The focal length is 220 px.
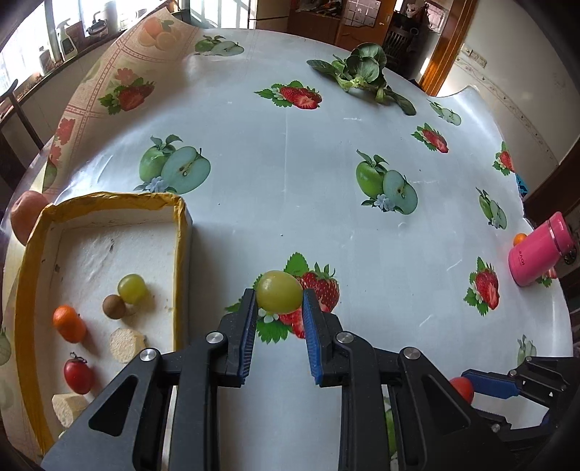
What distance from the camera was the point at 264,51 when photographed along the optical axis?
29.1cm

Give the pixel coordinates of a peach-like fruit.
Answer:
(26, 217)

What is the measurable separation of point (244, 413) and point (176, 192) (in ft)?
0.711

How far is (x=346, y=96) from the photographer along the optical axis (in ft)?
0.963

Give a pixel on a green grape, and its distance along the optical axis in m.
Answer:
(279, 292), 0.110 m

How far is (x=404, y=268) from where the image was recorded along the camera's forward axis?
0.666 ft

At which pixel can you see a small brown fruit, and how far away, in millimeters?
(115, 305), 140 millimeters

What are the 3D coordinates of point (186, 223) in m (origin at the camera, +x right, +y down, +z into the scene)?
(-0.074, -0.012, 0.170)

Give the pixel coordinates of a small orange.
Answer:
[520, 239]

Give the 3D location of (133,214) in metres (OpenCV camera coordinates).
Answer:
(-0.140, -0.023, 0.182)

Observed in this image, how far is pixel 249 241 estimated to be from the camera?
0.659 ft

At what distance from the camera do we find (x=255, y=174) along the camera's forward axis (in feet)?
0.744

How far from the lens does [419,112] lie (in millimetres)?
328

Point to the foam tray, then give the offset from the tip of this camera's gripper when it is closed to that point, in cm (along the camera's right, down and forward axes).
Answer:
[183,231], offset (-7.3, -4.0, 3.1)

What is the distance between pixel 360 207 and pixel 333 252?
0.212 ft

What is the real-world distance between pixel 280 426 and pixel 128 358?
0.129m

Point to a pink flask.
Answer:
[536,249]

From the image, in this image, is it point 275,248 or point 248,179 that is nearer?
point 275,248

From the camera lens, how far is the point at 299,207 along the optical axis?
0.220m

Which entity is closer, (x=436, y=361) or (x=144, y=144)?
(x=436, y=361)

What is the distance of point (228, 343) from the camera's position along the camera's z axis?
0.079 meters

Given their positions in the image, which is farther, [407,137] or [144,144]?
[407,137]

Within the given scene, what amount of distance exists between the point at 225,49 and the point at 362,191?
340 millimetres
